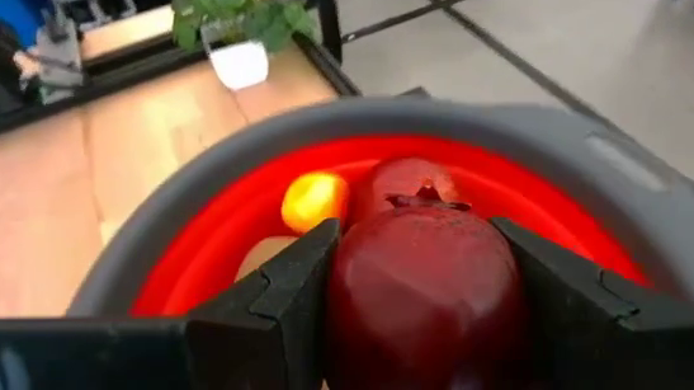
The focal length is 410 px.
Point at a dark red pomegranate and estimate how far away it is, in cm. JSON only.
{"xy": [425, 295], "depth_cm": 7.3}
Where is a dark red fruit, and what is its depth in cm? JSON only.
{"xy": [397, 175], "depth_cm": 16.3}
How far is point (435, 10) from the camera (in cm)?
234.2
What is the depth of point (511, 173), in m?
0.18
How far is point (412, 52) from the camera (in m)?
2.11
